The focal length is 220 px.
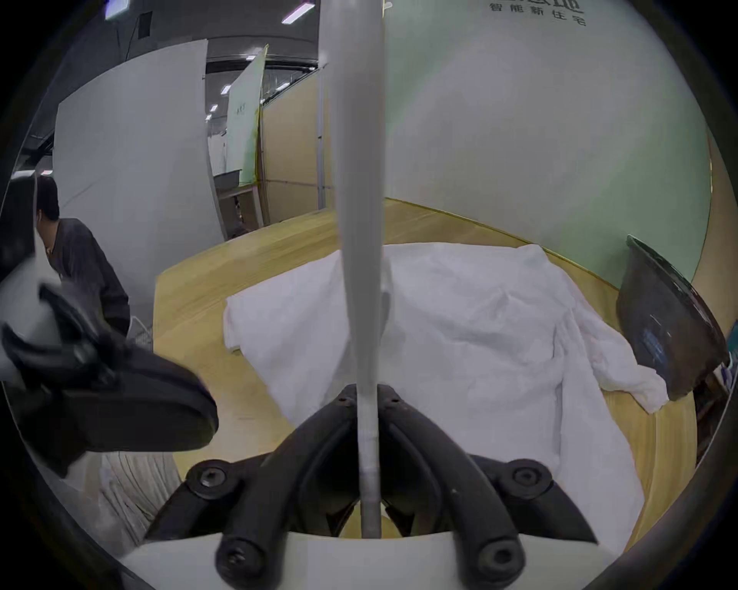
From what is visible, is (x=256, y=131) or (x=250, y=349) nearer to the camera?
(x=250, y=349)

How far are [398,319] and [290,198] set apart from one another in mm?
1415

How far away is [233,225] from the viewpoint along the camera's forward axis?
6.267ft

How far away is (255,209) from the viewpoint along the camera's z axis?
1791 millimetres

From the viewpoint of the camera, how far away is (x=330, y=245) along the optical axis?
0.44 m

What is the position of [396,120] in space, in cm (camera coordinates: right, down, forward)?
(9.5, -60.2, 58.9)

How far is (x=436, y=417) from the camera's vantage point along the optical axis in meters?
0.16

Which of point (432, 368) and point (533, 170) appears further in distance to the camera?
point (533, 170)

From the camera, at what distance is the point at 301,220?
22.64 inches

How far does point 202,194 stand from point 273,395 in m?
1.56

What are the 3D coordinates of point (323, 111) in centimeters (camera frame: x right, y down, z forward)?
(-21.8, -88.0, 79.0)

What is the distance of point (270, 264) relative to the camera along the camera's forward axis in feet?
1.23

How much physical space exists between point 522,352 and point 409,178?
66.5cm

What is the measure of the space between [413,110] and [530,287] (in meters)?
0.64

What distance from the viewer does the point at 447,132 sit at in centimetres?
50.4

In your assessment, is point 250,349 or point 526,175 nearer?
point 250,349

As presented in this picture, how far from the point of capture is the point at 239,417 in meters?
0.15

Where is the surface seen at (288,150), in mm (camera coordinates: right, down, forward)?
(-516, -928, 1142)

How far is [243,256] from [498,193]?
2.155 ft

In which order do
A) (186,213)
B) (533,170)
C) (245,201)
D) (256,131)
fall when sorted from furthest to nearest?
1. (245,201)
2. (256,131)
3. (186,213)
4. (533,170)

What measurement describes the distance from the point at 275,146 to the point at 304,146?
1.536 feet

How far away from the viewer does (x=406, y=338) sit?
0.750 feet

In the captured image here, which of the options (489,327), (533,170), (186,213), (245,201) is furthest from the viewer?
(245,201)
